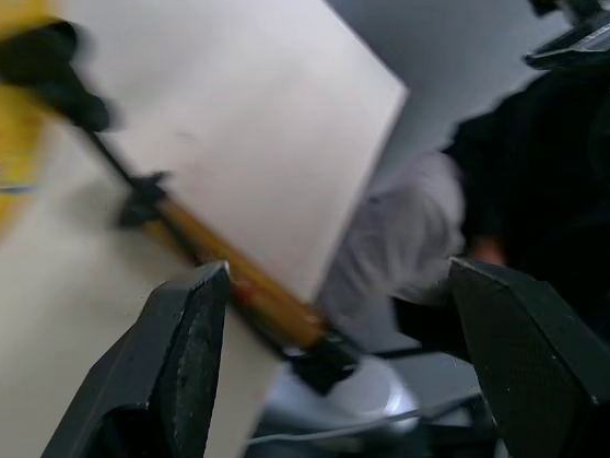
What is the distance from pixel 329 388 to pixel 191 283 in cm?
24.4

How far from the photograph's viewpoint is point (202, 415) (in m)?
0.075

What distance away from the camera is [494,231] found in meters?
0.854

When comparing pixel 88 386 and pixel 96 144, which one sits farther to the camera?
pixel 96 144

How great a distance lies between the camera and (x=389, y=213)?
832mm

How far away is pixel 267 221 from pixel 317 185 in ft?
0.263

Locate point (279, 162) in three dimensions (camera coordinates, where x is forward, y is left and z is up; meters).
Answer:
(0.368, 0.022, 0.057)

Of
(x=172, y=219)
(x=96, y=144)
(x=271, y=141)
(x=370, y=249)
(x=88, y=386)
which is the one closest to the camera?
(x=88, y=386)

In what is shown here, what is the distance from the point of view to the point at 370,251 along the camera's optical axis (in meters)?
0.842

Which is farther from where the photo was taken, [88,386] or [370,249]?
[370,249]

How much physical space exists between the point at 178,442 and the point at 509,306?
0.194ft

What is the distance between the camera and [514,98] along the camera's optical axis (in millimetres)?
857

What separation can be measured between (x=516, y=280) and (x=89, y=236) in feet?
0.713

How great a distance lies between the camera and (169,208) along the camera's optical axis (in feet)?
0.856

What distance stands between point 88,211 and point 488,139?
2.716 ft

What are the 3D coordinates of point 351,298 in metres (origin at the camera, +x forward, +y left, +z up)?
(0.851, -0.091, -0.138)

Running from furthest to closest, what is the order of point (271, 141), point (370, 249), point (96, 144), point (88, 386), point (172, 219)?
point (370, 249) → point (271, 141) → point (172, 219) → point (96, 144) → point (88, 386)

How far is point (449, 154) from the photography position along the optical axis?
90.5 centimetres

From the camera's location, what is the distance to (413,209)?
816 mm

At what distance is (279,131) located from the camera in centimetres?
38.8

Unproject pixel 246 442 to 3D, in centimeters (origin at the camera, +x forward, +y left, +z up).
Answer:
(23.5, 3.2, -11.7)

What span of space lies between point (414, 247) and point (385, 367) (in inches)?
16.49
